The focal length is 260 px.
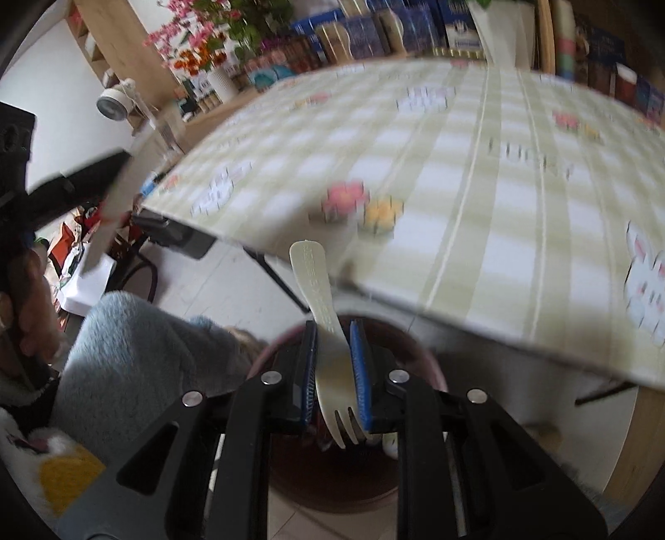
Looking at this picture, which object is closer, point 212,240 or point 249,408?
point 249,408

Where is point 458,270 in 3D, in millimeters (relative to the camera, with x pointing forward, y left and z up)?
(144, -77, -2)

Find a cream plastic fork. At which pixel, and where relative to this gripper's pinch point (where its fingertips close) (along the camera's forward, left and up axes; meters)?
[322, 315], offset (0.003, 0.007, 0.011)

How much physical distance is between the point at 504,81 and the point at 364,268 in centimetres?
42.1

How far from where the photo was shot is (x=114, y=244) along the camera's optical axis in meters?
1.273

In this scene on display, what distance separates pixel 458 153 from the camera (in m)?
0.200

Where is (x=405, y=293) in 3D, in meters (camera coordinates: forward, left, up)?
(0.148, -0.043, -0.016)

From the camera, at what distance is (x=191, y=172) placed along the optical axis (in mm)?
411

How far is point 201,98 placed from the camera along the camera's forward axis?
39.51 inches

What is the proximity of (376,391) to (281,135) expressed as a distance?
1.206 feet

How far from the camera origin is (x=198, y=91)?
46.67 inches

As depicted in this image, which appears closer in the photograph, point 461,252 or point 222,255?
point 461,252

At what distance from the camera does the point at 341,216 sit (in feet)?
0.660

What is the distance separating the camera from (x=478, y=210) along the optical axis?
161 mm

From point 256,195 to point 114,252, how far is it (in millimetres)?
1734

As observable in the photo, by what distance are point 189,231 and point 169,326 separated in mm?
737

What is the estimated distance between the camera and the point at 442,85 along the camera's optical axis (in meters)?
0.299

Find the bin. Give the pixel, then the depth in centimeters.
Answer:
[305,471], 26.8 centimeters

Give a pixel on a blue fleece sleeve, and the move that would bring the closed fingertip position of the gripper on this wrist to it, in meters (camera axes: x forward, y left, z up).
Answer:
(137,353), offset (0.133, 0.271, -0.084)

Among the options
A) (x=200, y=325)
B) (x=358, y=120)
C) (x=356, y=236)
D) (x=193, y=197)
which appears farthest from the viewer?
(x=200, y=325)
